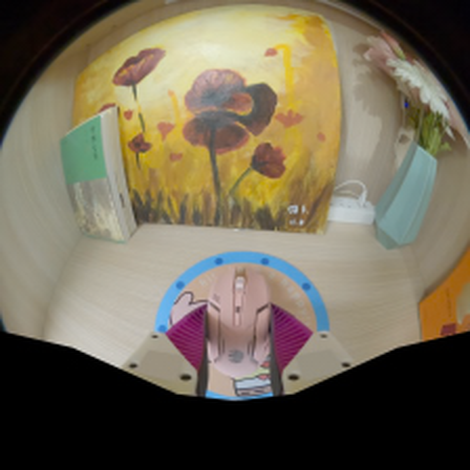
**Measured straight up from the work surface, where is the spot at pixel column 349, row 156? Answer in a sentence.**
The spot at pixel column 349, row 156 is 103 mm above the work surface.

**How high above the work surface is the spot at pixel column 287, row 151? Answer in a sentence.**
The spot at pixel column 287, row 151 is 131 mm above the work surface.

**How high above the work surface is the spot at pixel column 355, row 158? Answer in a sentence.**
Measured up from the work surface, the spot at pixel column 355, row 158 is at 102 mm.

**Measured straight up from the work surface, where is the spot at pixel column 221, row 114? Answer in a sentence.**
The spot at pixel column 221, row 114 is 178 mm above the work surface.

